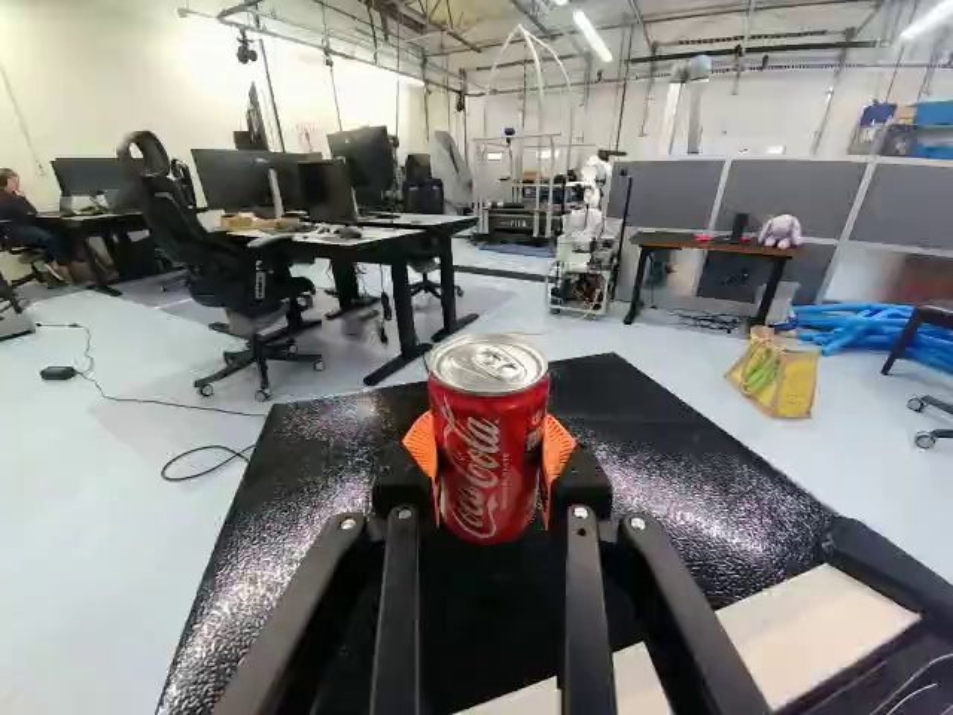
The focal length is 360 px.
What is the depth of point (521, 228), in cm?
542.5
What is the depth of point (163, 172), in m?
1.416
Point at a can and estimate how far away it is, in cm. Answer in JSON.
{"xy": [487, 386], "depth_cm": 15.3}
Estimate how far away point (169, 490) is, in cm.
131.5
